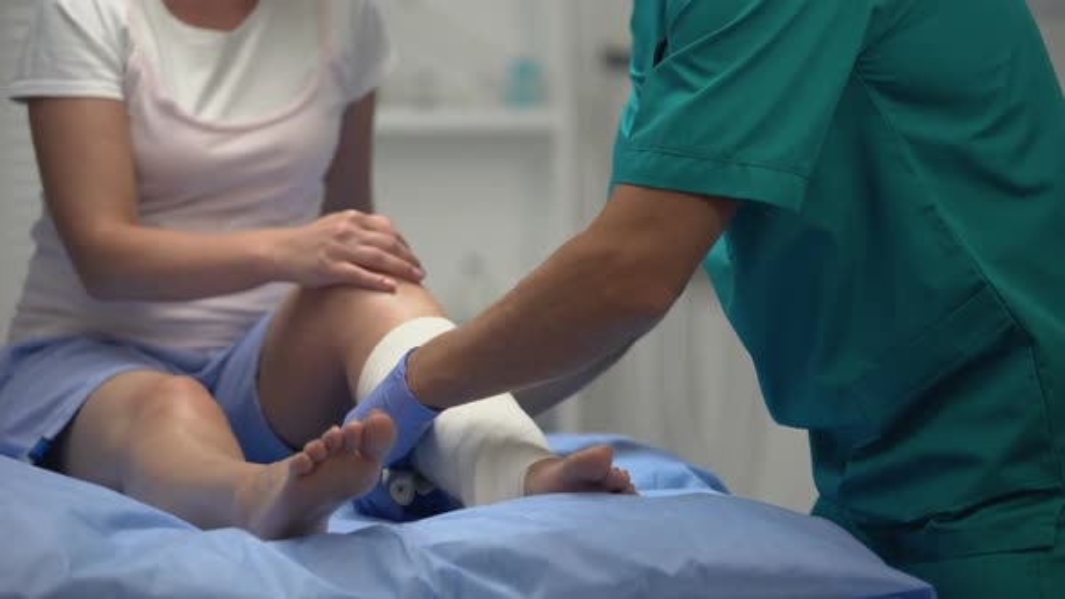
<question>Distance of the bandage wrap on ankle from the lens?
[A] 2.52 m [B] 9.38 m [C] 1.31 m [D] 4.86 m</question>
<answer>[A] 2.52 m</answer>
